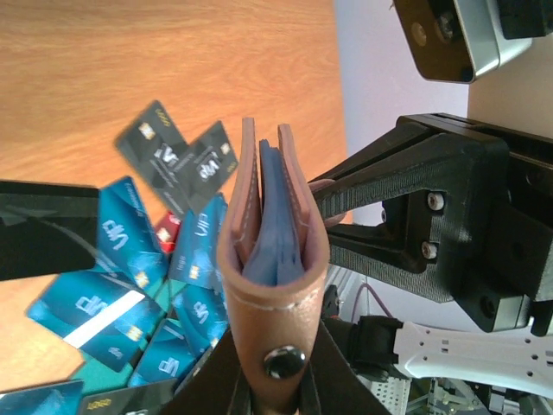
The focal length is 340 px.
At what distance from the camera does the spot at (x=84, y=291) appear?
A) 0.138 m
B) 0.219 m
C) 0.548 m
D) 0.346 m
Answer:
B) 0.219 m
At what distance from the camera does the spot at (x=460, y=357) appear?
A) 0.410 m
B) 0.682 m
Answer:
A) 0.410 m
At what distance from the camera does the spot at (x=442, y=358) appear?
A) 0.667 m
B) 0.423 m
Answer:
B) 0.423 m
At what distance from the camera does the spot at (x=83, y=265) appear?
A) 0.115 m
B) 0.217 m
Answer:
B) 0.217 m
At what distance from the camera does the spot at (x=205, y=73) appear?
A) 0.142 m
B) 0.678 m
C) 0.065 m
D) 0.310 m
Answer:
D) 0.310 m
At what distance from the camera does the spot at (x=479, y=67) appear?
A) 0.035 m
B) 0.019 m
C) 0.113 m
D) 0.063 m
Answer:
C) 0.113 m
